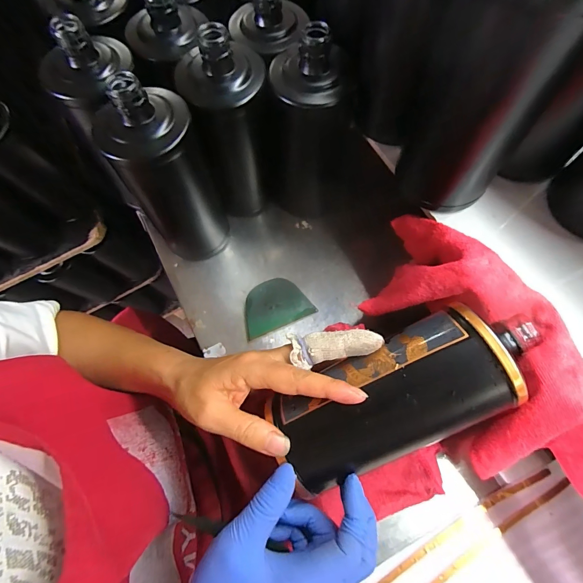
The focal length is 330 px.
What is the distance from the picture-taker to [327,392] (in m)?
0.22

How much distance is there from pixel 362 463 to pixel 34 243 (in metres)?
0.56

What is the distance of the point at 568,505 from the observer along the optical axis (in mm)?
315

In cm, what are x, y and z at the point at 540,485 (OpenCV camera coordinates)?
(24.0, 18.6, 32.2)

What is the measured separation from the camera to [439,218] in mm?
298

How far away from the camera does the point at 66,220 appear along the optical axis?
526mm

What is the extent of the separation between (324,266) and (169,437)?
24.8 cm

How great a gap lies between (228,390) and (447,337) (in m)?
0.15

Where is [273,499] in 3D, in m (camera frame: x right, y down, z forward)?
(-0.011, 0.131, 0.211)

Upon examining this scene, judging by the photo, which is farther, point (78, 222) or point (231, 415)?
point (78, 222)

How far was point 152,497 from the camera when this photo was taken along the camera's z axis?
25.1cm

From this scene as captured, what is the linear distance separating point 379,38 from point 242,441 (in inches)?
12.29

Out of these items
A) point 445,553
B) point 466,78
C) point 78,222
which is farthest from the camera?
point 78,222

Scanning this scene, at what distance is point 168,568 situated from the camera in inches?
11.04

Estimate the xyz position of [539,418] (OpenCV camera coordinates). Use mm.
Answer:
(166, 85, 224)

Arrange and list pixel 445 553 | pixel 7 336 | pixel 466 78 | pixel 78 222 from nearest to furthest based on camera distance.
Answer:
pixel 466 78
pixel 7 336
pixel 445 553
pixel 78 222

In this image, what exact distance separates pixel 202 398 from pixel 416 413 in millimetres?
150

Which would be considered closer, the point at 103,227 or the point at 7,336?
the point at 7,336

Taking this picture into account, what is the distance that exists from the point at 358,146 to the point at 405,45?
6.05 inches

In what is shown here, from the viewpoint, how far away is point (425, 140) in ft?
0.89

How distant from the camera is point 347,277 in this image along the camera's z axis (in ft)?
1.32

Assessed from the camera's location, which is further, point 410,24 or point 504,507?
point 504,507

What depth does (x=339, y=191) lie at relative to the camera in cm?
42.1
